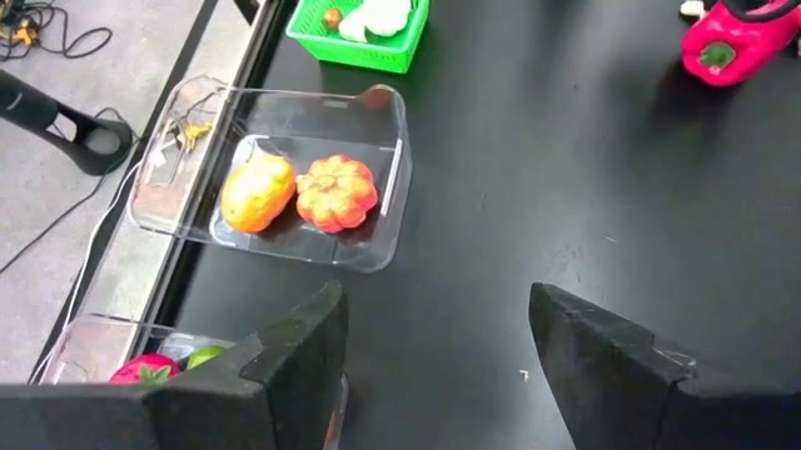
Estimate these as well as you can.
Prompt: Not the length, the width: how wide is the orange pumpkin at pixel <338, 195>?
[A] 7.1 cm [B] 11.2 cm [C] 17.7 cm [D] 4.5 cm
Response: [A]

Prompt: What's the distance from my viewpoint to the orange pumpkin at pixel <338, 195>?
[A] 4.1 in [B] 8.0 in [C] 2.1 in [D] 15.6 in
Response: [D]

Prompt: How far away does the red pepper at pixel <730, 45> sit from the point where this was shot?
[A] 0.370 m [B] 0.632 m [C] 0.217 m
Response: [A]

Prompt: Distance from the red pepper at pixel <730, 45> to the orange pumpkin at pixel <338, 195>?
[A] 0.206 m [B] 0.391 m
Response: [B]

